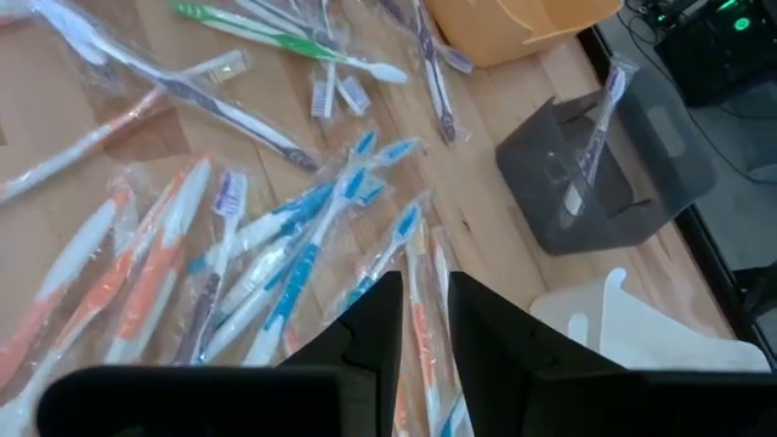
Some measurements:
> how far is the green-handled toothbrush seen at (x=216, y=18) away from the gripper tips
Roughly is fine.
approximately 29 centimetres
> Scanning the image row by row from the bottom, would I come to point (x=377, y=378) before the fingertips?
yes
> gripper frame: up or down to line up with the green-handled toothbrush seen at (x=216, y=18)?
up
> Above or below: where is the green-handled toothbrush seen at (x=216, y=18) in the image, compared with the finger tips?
above
